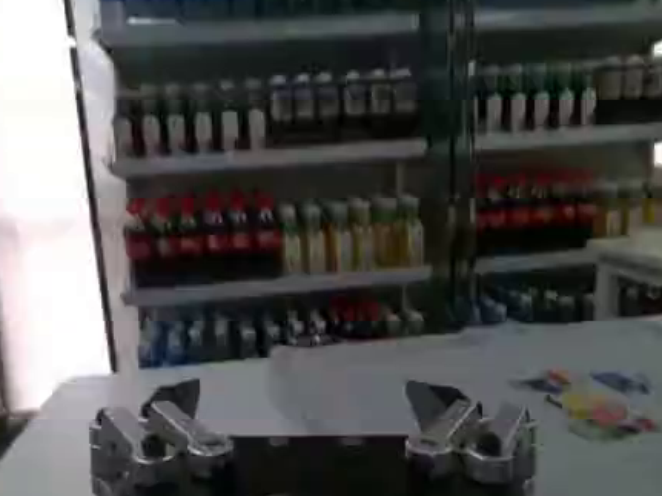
Prompt: Determine whether the point at (409, 235) or the shirt @ (504, 380) is closer to the camera. Answer in a sentence.
Response: Comparing the point at (409, 235) with the shirt @ (504, 380), the nearer to the camera is the shirt @ (504, 380).

Prompt: what is distance of the point at (260, 372) to the camera
Answer in feet. Answer in a sentence.
Response: Looking through the camera, the point at (260, 372) is about 2 ft away.

Prompt: How far is the point at (324, 246) from me, looking through this camera in feet? Answer in a sentence.
Response: In this image, the depth of the point at (324, 246) is roughly 5 ft.

Prompt: Is it the point at (627, 172) or the point at (569, 119) that's farther from the camera? Answer in a sentence.
Response: For the point at (627, 172) versus the point at (569, 119), the deeper object is the point at (627, 172).

Prompt: Could you estimate how far the point at (0, 71) is from the camera in feet? Tell me briefly.
Response: The point at (0, 71) is at a depth of 6 ft.

Prompt: distance camera the point at (42, 119)
Answer in feet. Answer in a sentence.
Response: Measured from the camera, the point at (42, 119) is 6 ft away.

